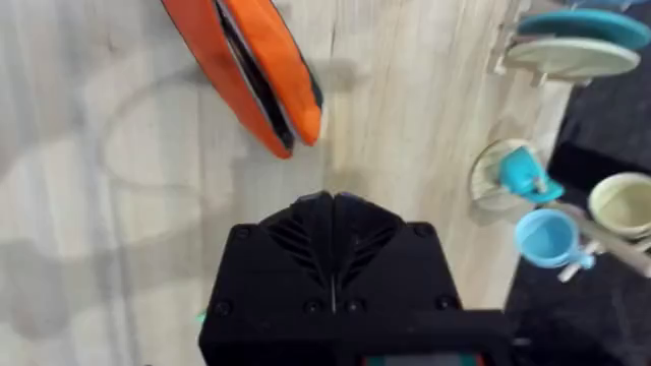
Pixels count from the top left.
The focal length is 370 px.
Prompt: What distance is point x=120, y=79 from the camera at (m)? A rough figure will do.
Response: Around 0.35 m

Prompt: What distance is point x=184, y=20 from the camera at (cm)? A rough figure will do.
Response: Around 30 cm

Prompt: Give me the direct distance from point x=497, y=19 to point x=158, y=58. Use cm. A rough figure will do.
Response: Around 36 cm

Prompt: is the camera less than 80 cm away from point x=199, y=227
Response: Yes

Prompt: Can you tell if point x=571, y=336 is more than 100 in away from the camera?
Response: No

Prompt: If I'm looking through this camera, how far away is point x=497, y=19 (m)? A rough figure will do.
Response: Around 0.42 m

